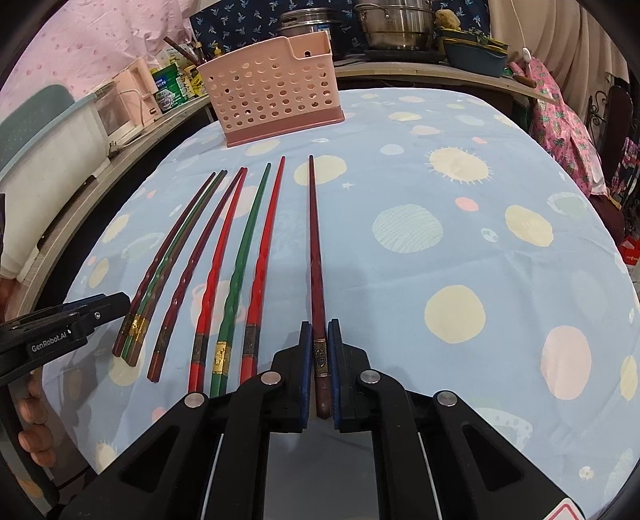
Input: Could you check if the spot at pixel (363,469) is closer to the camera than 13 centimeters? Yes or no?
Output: Yes.
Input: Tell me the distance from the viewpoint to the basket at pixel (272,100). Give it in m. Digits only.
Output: 0.280
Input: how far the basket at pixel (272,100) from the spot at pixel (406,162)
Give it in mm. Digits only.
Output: 210
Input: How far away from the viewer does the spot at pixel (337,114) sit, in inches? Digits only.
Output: 12.1
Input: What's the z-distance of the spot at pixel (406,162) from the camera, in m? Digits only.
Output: 0.214
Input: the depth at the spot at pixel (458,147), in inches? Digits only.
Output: 8.7
